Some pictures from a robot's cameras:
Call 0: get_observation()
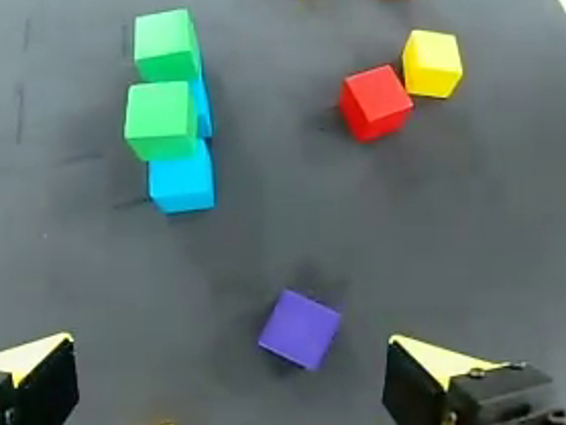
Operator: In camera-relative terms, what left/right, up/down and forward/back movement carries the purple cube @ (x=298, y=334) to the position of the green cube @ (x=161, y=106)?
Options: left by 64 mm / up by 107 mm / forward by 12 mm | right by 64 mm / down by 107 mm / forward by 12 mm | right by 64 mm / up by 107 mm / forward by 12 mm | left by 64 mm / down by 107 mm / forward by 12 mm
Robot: left by 64 mm / up by 107 mm / forward by 12 mm
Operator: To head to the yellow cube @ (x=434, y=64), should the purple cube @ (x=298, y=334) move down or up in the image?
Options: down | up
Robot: up
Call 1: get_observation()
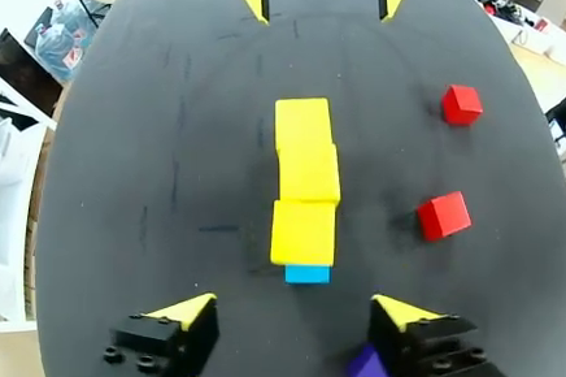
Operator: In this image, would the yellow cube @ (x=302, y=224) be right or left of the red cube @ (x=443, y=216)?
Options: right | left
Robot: left
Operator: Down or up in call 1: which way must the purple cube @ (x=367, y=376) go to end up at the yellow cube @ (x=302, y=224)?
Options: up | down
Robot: up
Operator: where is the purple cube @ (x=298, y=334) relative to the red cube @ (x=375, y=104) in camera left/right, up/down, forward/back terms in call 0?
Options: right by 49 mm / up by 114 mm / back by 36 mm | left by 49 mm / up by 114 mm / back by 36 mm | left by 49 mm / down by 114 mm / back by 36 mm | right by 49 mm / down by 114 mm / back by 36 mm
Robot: left by 49 mm / down by 114 mm / back by 36 mm
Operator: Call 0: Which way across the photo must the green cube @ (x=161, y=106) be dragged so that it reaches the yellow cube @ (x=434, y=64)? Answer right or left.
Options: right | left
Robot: right
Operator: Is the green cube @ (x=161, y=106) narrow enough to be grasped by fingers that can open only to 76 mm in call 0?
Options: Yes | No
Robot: Yes
